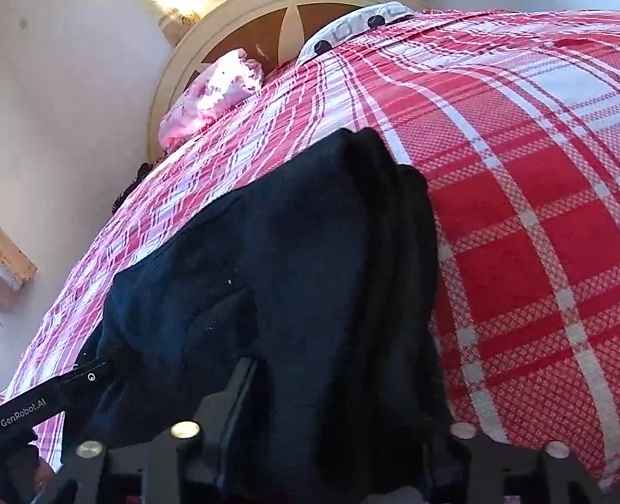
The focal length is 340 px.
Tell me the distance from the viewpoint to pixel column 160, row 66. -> 1664 millimetres
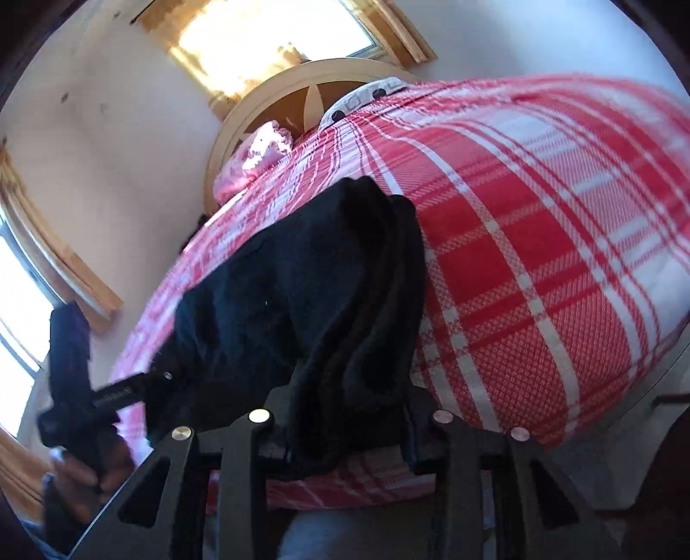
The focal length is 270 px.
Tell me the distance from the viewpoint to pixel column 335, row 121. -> 1255 millimetres
